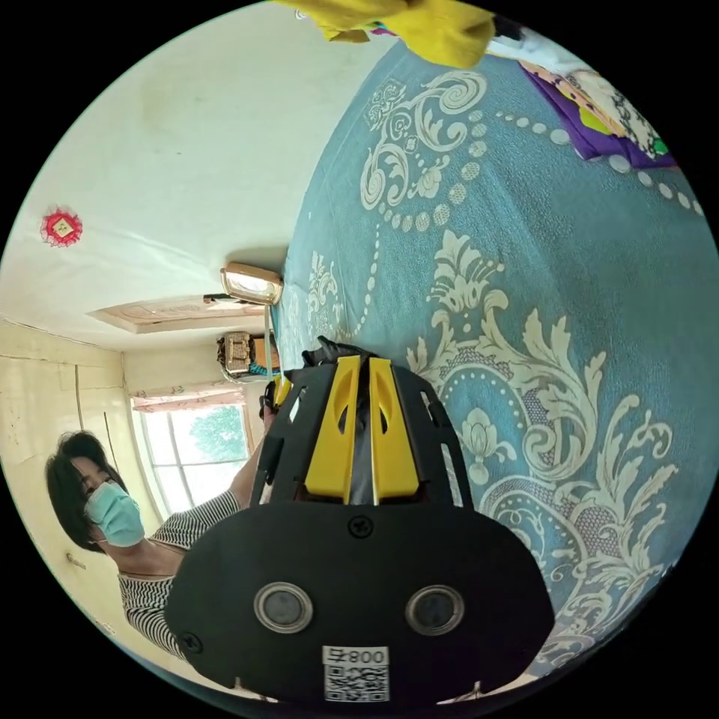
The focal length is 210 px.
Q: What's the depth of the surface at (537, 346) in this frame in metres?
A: approximately 0.10 metres
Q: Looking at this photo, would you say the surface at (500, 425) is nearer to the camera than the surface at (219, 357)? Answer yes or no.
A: yes
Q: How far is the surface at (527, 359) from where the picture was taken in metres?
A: approximately 0.10 metres
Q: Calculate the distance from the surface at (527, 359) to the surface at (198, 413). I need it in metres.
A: approximately 3.98 metres
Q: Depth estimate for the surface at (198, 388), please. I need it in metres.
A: approximately 2.67 metres
